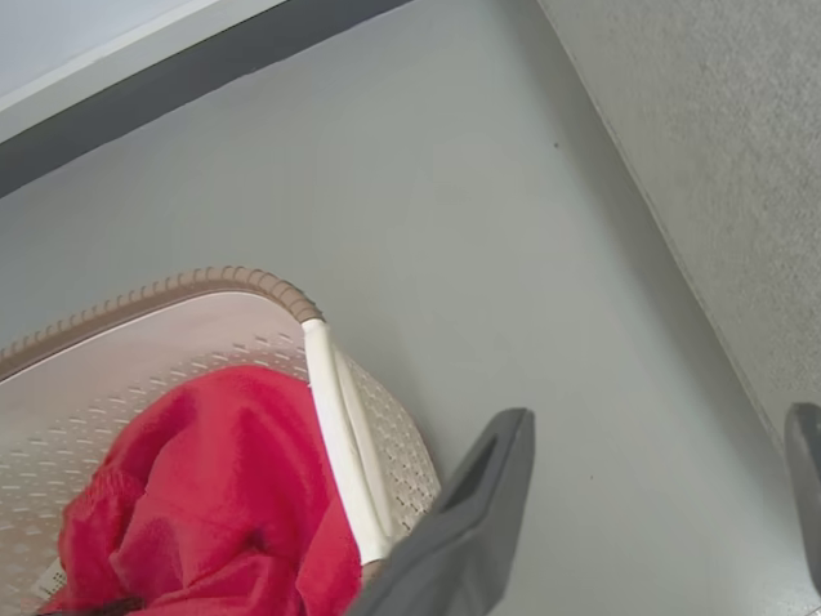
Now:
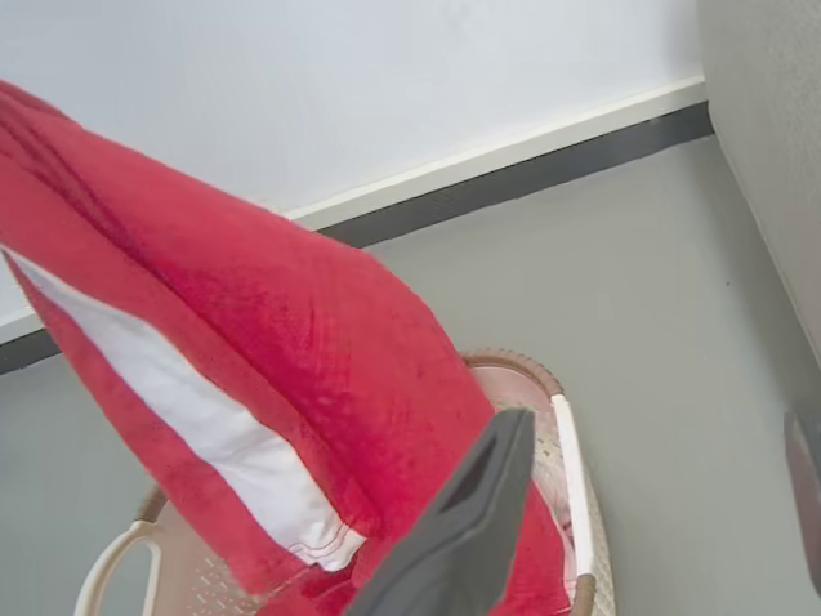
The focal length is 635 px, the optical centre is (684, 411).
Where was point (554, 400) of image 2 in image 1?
[306, 326]
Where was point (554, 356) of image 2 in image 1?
[348, 260]
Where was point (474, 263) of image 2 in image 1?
[228, 151]
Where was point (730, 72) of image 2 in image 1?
out of view
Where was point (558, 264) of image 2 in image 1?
[337, 139]
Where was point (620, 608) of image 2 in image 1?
hidden
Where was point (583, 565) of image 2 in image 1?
[370, 549]
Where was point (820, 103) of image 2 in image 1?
out of view
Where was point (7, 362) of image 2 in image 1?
out of view
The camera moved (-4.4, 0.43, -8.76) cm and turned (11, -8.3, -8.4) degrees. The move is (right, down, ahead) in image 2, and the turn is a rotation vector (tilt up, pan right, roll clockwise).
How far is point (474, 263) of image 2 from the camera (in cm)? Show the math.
Match in image 1: (228, 151)
Lens distortion: too large to triangulate
Depth by eye ≈ 68.7 cm
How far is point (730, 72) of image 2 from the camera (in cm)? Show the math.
Match in image 1: out of view, so can't triangulate
Depth by eye ≈ 43.7 cm
